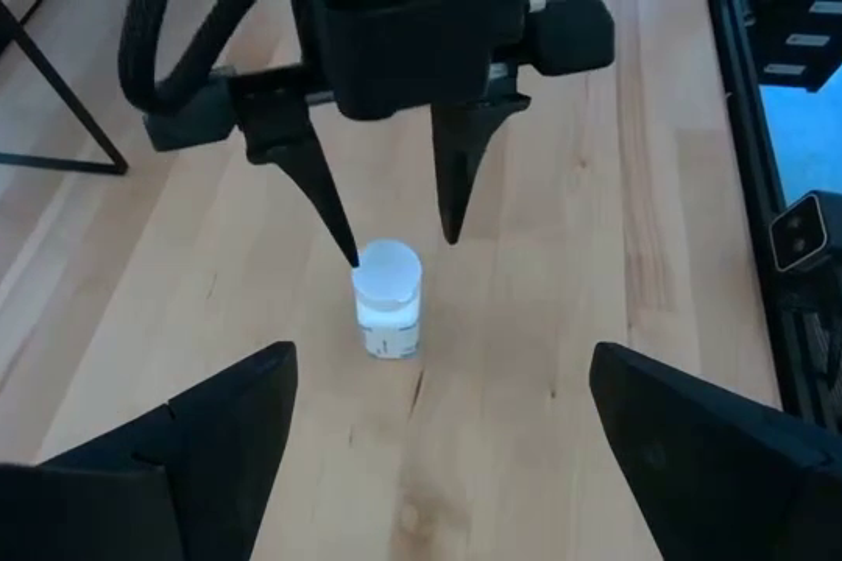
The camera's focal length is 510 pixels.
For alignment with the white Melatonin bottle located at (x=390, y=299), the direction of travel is left.
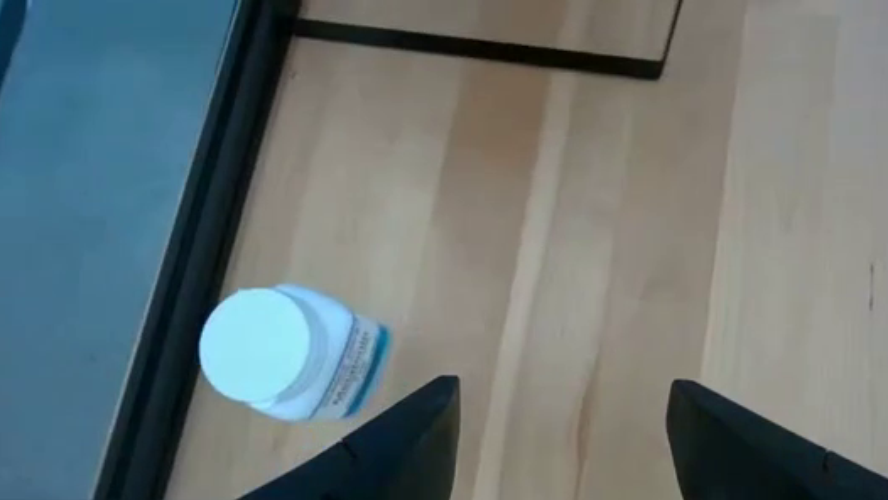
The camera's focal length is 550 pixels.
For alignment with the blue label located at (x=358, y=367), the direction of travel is left.
